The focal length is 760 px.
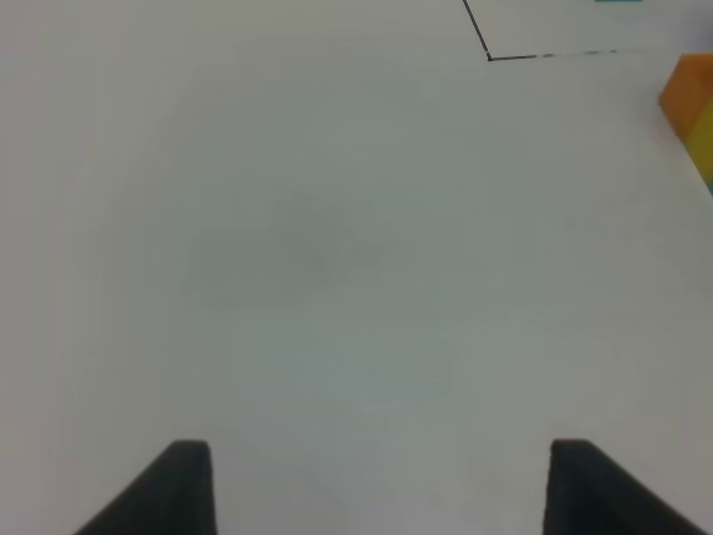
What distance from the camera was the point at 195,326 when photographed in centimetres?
39.8

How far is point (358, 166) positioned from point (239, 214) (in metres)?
0.08

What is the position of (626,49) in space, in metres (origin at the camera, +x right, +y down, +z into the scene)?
(0.191, -0.154, 0.544)

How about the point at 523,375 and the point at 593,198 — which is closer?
the point at 523,375

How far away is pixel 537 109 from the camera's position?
1.658 feet

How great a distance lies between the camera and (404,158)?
47.5 centimetres

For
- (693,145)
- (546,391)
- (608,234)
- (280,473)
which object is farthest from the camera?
(693,145)

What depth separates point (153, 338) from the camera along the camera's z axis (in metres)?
0.39

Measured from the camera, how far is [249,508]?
13.60 inches

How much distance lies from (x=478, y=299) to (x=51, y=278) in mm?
230

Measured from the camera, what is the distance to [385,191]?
0.46m

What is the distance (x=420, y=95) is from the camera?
19.98 inches

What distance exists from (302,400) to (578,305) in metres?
0.16

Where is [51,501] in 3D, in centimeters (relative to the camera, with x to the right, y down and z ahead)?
(-13.6, 10.5, 34.2)

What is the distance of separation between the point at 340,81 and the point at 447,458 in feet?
0.88

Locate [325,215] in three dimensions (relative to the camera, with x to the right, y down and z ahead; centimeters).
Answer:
(-1.8, -3.0, 44.5)

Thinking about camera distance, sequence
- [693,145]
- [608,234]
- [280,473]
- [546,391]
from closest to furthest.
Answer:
[280,473] → [546,391] → [608,234] → [693,145]

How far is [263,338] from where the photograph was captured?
15.60 inches

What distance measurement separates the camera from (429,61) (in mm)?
527

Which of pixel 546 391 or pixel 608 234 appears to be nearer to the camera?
pixel 546 391

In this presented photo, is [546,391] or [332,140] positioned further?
[332,140]

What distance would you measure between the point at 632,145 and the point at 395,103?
0.15 m

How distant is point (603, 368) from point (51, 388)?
27.8 centimetres
